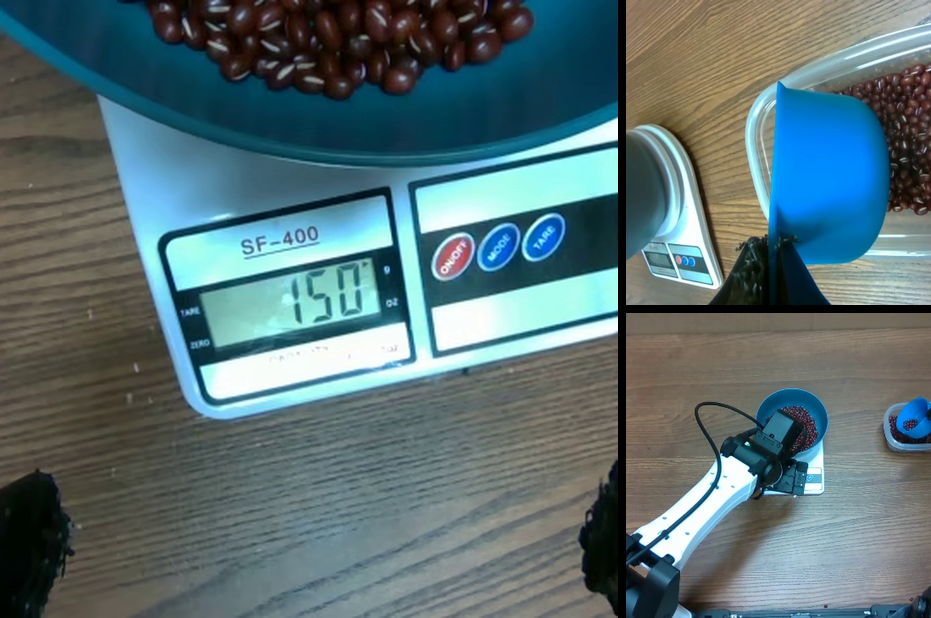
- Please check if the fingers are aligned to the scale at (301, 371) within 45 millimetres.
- Yes.
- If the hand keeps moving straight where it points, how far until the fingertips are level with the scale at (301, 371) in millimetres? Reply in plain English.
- Depth-wise, along the approach, the scale at (301, 371) lies in front of the fingers by 80 millimetres.
